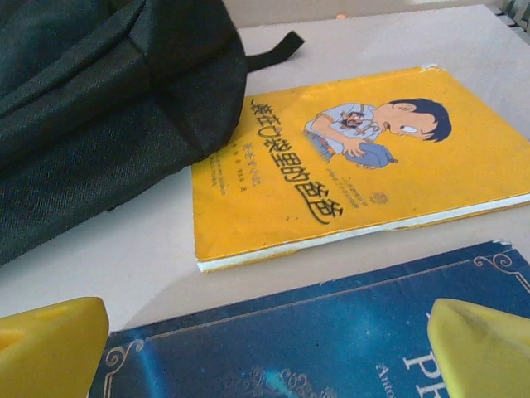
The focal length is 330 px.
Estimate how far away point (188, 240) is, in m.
0.193
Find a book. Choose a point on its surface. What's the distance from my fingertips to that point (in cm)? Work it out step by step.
Where the fingertips would meet: pixel (268, 315), depth ≈ 9.4 cm
Book: pixel (326, 162), depth ≈ 20.5 cm
Forward = object depth − fingertip depth = 20.5 − 9.4 = 11.1 cm
Right of the fingertips ≈ 3.9 cm
Down from the fingertips ≈ -5.7 cm
Distance = √(forward² + right² + down²) = √(11.1² + 3.9² + (-5.7)²) = 13.1 cm
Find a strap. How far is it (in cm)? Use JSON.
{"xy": [263, 60], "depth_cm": 31.2}
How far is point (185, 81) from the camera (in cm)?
19.4
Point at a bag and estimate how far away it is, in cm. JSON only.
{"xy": [161, 108], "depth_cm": 18.6}
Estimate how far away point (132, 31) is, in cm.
16.3
